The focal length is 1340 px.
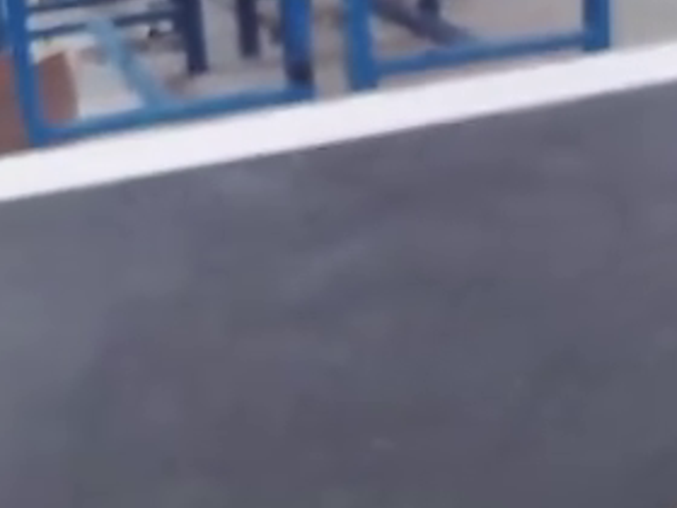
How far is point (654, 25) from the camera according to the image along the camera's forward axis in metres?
4.610

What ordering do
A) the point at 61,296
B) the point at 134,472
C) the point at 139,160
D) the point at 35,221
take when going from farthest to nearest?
1. the point at 139,160
2. the point at 35,221
3. the point at 61,296
4. the point at 134,472

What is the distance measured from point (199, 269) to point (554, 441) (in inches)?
12.03

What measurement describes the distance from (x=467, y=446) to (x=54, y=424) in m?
0.204

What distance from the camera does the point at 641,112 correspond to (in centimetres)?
104.9

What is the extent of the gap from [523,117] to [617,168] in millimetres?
154

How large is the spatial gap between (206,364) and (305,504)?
6.21 inches

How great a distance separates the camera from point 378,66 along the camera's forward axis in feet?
12.094

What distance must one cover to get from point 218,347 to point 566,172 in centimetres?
33.2

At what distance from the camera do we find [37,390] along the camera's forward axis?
68.0 centimetres

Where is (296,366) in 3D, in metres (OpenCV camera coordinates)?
(-0.022, 0.058, 0.684)

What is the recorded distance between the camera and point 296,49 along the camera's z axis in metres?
3.374

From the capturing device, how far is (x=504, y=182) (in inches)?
36.40

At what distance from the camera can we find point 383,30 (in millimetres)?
4188

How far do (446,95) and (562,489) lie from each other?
25.46 inches

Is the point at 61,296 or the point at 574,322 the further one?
the point at 61,296

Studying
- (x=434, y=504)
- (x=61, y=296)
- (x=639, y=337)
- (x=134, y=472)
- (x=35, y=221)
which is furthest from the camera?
(x=35, y=221)

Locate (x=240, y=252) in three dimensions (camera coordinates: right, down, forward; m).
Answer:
(-0.062, -0.001, 0.844)

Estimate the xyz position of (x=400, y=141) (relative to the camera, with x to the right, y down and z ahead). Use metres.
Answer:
(0.048, -0.087, 1.032)

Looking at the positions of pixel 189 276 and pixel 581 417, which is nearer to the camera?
pixel 581 417

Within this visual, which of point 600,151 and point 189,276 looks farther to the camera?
point 600,151

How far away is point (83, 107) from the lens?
12.087 ft

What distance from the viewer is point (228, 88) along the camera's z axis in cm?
399.2
